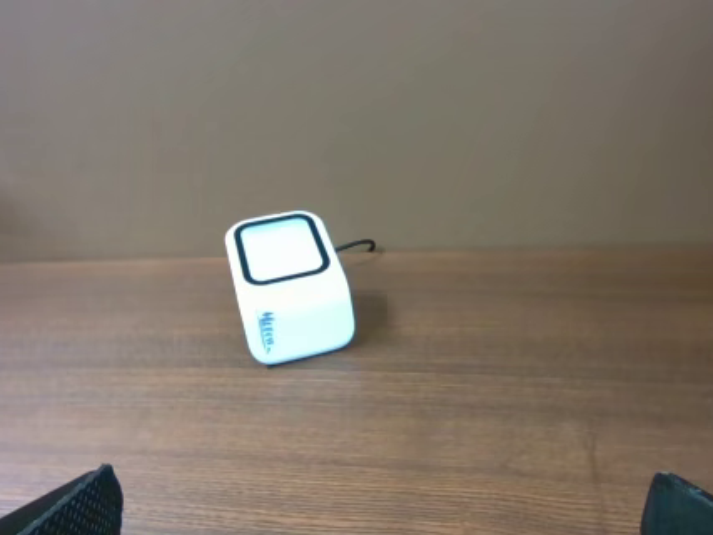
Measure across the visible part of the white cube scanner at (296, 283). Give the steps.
Physical size ≈ 8.5 cm
Edges: (238, 297), (342, 274)
Size in pixels = √((342 − 238)² + (297 − 274)²) = 107 px
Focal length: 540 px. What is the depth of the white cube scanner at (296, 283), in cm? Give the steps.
Distance = focal length × physical size / size in pixels = 540 × 8.5 / 107 = 42.9 cm
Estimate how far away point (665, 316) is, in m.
0.457
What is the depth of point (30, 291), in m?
0.619
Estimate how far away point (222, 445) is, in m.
0.366
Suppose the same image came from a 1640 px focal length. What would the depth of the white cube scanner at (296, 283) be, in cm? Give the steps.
Distance = focal length × physical size / size in pixels = 1640 × 8.5 / 107 = 130.3 cm
